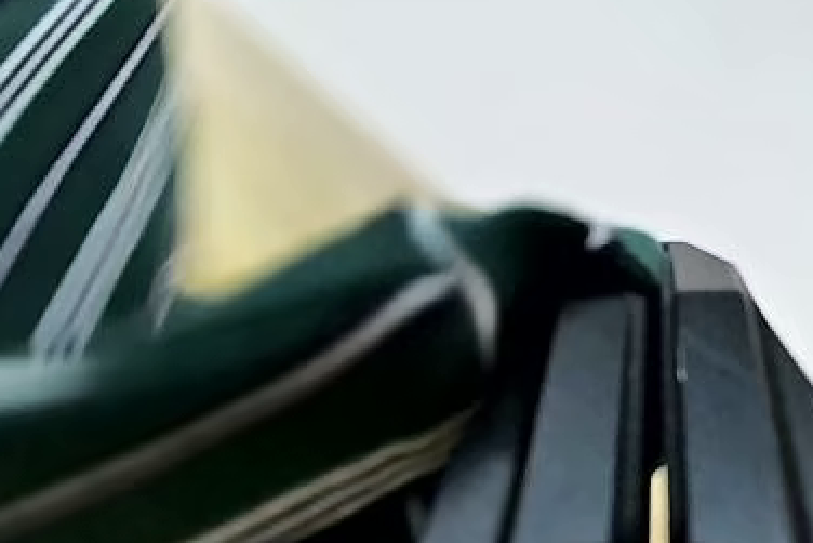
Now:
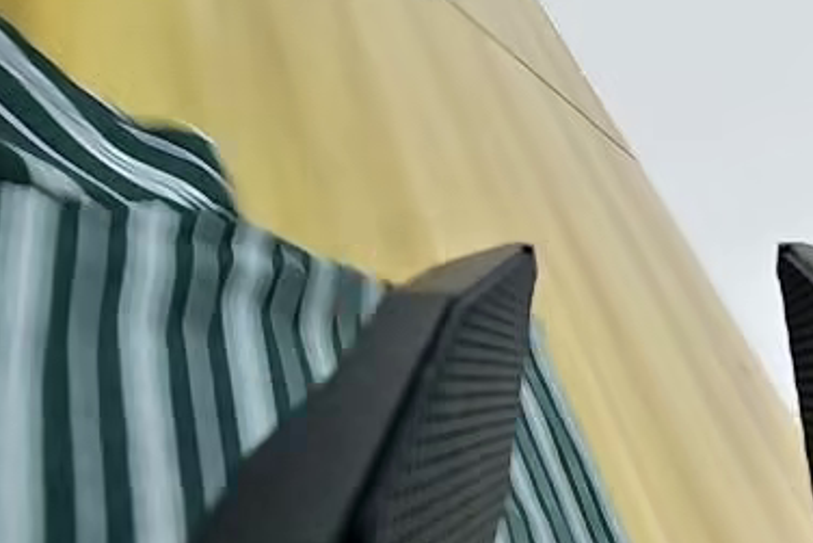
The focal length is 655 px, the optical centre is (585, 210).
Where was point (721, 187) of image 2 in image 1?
hidden
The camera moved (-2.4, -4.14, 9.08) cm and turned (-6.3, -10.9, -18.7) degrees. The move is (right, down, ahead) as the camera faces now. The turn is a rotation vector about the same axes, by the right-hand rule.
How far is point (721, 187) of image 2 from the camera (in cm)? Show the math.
Same point in image 1: hidden, so can't triangulate
Estimated depth ≈ 74.8 cm
